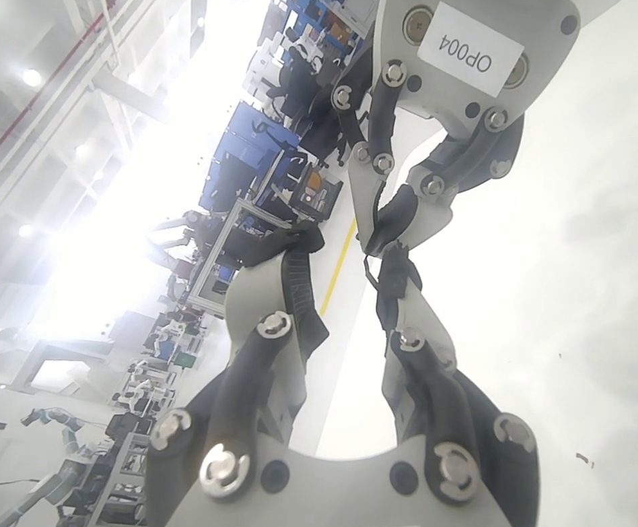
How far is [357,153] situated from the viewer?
0.137m

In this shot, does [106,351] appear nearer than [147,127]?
Yes

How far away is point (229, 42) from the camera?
594.3cm

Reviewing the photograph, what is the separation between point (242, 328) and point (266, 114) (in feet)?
15.566

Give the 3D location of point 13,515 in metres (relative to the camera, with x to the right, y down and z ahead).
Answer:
(-2.592, 2.158, 2.798)

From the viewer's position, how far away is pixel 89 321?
565.9cm

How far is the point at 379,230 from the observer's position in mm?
152

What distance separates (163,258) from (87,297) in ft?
11.131

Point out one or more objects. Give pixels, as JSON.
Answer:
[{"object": "zip tie", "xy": [367, 267]}]

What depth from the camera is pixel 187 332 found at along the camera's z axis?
5484mm

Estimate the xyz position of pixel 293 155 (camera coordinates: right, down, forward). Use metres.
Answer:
(-0.291, -1.359, 3.820)

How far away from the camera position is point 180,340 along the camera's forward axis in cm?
543.8

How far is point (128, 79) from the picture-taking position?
6.002 meters

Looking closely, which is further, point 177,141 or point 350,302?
point 177,141

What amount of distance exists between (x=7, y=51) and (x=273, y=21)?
390.6 centimetres

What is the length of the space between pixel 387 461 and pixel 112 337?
6.673 m

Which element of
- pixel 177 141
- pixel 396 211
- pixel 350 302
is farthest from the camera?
pixel 177 141

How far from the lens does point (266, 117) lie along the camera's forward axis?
165.99 inches
